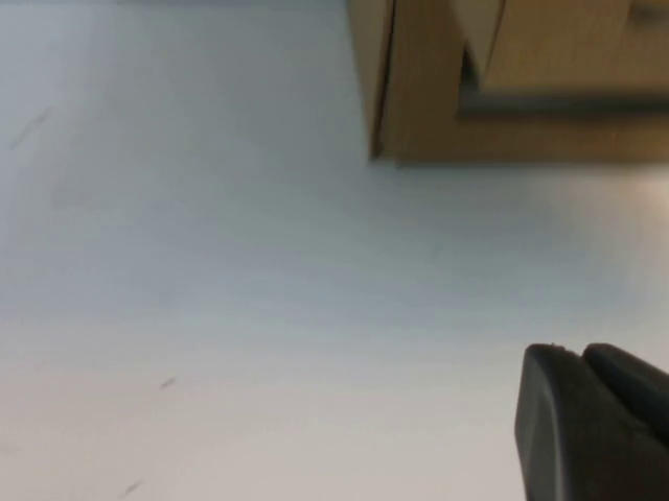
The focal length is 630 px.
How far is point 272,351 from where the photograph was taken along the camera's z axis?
0.298 meters

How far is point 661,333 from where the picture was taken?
0.315 m

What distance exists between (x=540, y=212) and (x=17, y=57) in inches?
16.83

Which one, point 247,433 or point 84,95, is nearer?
point 247,433

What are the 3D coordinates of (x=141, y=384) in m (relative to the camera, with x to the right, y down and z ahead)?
(-0.081, 0.055, 0.278)

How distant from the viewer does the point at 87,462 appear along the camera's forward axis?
0.245m

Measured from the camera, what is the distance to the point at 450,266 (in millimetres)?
350

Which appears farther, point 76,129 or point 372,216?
point 76,129

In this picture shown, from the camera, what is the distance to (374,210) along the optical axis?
0.389m

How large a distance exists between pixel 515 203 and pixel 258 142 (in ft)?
0.584

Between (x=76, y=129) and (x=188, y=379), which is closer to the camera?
(x=188, y=379)

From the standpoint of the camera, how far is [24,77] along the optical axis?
495 mm

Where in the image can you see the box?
(502, 94)

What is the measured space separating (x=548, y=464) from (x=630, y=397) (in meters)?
0.016

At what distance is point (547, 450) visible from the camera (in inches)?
3.85

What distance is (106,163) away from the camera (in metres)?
0.412

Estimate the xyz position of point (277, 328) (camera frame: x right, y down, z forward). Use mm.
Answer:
(-25, 34, 310)

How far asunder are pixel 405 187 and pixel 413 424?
0.182m
